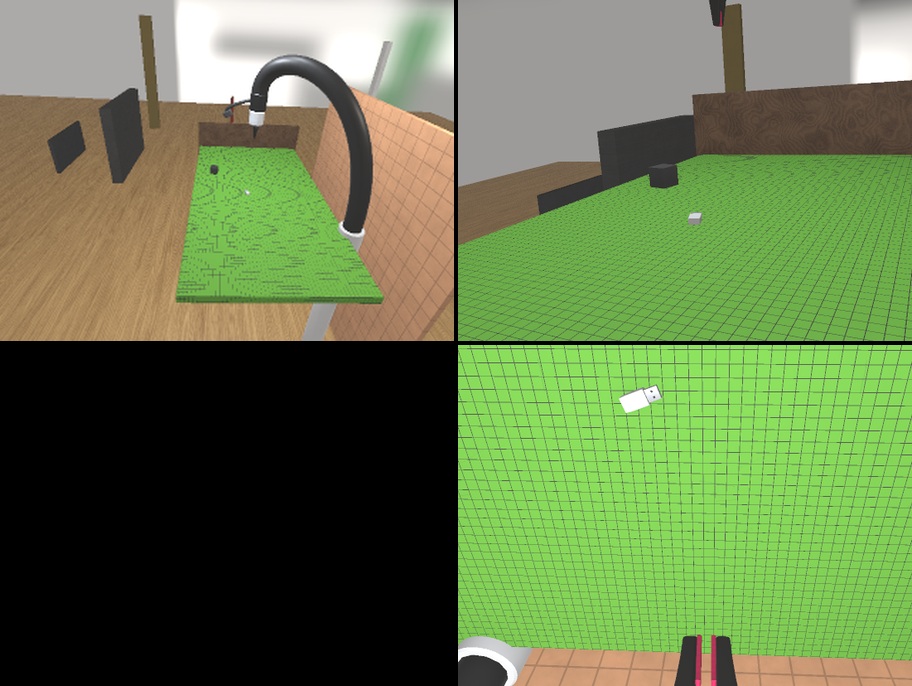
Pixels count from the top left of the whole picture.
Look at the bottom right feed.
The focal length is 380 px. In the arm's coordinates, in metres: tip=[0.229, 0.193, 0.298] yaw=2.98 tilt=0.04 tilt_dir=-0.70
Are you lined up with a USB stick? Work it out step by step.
USB stick: at (639, 398)
Where the gripper would land: (717, 417)
Offset right in the picture ~ -0.068 m
Offset up in the picture ~ 0.018 m
Picture right, in the arm's axes = (cos(yaw), sin(yaw)) = (cos(2.98), sin(2.98)) = (-0.987, 0.161)
Picture up, in the arm's axes = (-sin(yaw), cos(yaw)) = (-0.161, -0.987)
Move = offset right * picture right + offset up * picture up = -0.068 * (-0.987, 0.161) + 0.018 * (-0.161, -0.987) = (0.064, -0.029) m
Target = tip + move = (0.229, 0.193) + (0.064, -0.029) = (0.293, 0.164) m
Length of the move = sqrt(0.064**2 + (-0.029)**2) = 0.070 m
Lined up (within 0.02 m)? 0.070 >= 0.02, so no
